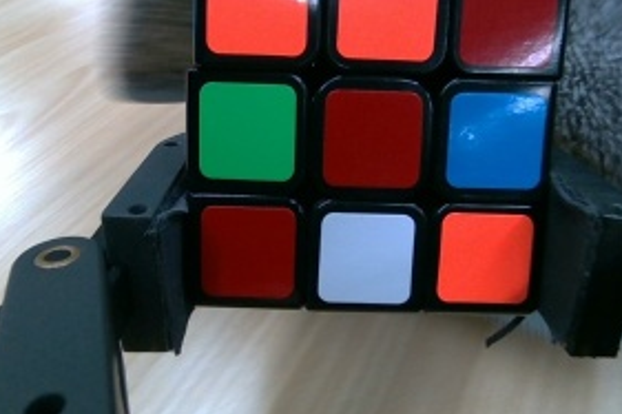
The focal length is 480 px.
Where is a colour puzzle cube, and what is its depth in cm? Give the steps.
Location: (375, 76)
Edges: (188, 120), (549, 140)
Span in pixels = sqrt((549 - 188)**2 + (140 - 120)**2) = 362 px
Physical span ~ 6.1 cm
Distance from the camera = focal length * physical span / span in pixels = 480 * 6.1 / 362 = 8.1 cm
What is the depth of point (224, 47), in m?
0.078
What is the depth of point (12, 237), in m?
0.183
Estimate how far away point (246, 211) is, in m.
0.083
